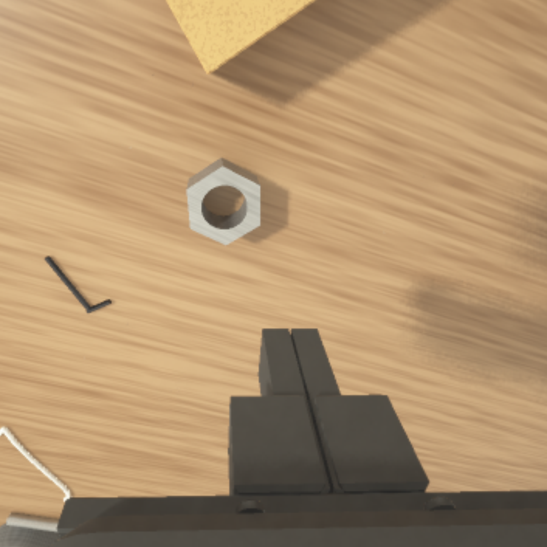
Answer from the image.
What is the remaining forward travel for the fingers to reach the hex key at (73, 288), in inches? 4.4 inches
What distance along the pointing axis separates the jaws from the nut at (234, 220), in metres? 0.104 metres
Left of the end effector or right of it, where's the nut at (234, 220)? left
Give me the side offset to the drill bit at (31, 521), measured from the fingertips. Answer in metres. 0.210 metres left
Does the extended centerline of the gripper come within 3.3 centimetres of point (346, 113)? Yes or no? no
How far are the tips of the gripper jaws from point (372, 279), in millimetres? 150 millimetres
